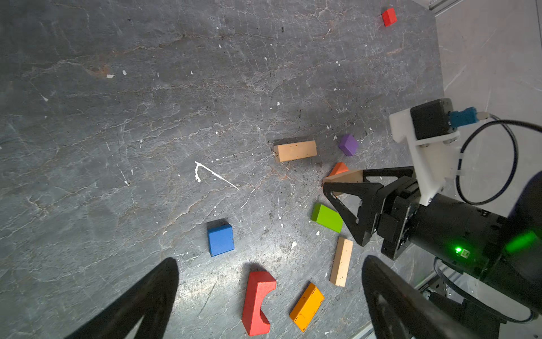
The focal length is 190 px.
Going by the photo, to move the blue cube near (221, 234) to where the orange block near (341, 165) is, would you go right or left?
right

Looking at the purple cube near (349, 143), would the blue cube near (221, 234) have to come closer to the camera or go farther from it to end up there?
farther

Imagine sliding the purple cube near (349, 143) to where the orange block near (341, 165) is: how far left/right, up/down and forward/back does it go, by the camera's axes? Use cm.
1.8 cm left / 3.9 cm down / 1.1 cm back

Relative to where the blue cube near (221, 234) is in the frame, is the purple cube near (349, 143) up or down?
up

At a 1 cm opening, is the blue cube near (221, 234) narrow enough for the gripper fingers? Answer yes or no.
no

